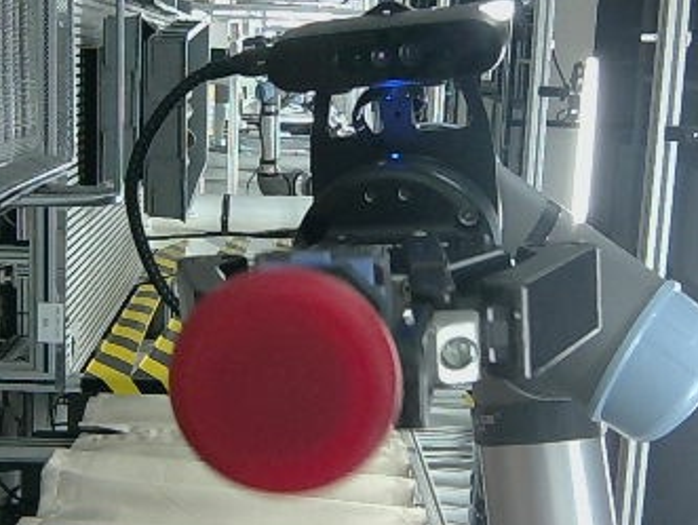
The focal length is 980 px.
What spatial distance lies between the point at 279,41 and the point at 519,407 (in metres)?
0.26

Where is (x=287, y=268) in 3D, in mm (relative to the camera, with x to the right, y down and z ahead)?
(-16, 2, 251)

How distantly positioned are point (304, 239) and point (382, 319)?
118mm

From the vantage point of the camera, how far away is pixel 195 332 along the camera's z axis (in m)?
0.24

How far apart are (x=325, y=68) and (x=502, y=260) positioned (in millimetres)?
104

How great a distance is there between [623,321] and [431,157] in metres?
0.15

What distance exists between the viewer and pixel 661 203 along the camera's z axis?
139.3 cm

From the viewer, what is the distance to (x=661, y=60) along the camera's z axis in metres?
1.35

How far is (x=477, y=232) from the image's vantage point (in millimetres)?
346

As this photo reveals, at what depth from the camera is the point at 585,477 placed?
0.54m

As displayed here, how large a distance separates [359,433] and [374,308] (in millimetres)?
45

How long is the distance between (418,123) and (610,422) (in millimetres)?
199

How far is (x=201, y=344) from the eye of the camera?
24.3 centimetres

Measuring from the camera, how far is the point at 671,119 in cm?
137.0

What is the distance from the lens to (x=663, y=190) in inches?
54.76

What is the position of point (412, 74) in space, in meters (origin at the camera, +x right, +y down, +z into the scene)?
(0.024, -0.070, 0.364)

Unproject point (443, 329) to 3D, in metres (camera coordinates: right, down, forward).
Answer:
(0.027, 0.019, 0.281)

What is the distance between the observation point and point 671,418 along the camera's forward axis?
0.47 m
